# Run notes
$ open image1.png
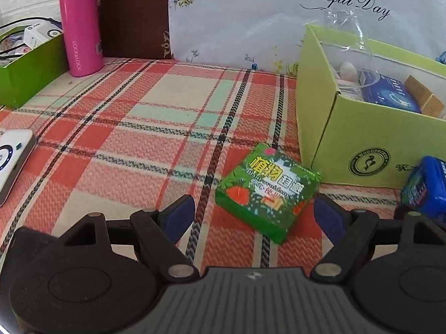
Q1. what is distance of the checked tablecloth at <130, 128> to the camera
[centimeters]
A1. 23.5

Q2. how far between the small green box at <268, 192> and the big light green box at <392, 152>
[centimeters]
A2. 10.4

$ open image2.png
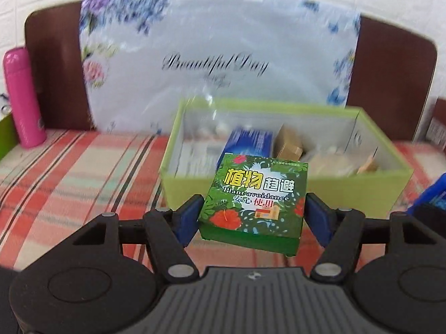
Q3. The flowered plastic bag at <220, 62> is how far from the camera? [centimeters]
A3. 39.0

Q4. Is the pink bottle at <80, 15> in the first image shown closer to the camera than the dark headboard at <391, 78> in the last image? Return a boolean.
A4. true

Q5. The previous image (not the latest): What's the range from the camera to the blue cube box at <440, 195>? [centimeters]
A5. 14.0

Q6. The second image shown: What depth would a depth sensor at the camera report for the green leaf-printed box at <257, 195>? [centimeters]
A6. 13.7

